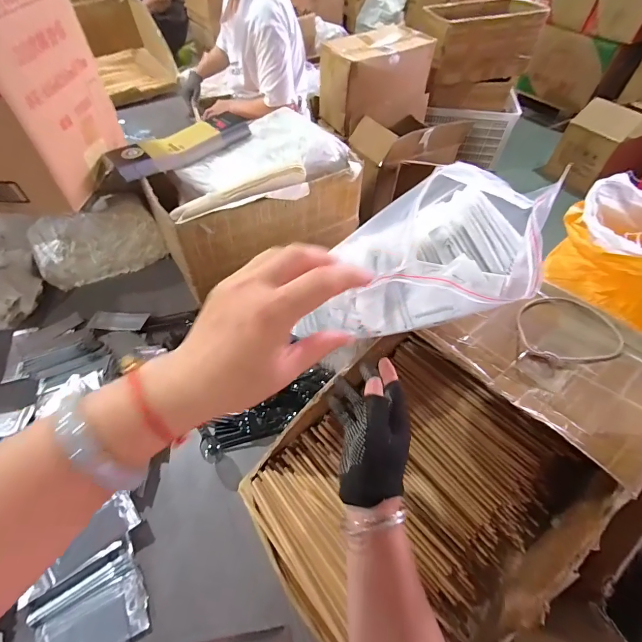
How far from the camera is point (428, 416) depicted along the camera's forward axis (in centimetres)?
53.4

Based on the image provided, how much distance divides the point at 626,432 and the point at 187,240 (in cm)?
62.9

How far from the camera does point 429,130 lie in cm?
165.2

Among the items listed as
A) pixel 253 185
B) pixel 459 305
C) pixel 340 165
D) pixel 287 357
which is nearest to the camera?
pixel 287 357

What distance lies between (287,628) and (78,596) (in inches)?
10.52

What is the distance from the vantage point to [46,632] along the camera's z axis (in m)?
0.401

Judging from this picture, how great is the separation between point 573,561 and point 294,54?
1337 millimetres

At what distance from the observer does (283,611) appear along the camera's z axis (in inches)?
17.64

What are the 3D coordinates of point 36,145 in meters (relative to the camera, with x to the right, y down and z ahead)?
(-0.437, -0.269, 0.511)

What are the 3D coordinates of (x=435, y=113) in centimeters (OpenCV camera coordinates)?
(64.5, -118.3, 204.4)

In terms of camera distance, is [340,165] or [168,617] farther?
[340,165]

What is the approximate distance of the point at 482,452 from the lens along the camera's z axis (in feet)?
1.645

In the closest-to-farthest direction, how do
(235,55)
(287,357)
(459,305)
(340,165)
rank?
1. (287,357)
2. (459,305)
3. (340,165)
4. (235,55)

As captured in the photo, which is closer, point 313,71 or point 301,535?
point 301,535

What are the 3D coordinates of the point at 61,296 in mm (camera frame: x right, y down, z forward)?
(-579, -55, 742)

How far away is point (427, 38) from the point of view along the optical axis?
168.7 centimetres

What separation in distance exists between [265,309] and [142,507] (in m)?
0.477

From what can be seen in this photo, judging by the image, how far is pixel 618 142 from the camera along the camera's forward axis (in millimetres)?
2013

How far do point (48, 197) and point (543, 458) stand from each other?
2.815 ft

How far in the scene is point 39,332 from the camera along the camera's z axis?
2.236ft

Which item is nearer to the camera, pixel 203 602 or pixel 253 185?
pixel 203 602

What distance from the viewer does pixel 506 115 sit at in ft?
6.596

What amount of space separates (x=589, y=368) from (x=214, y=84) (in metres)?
2.024
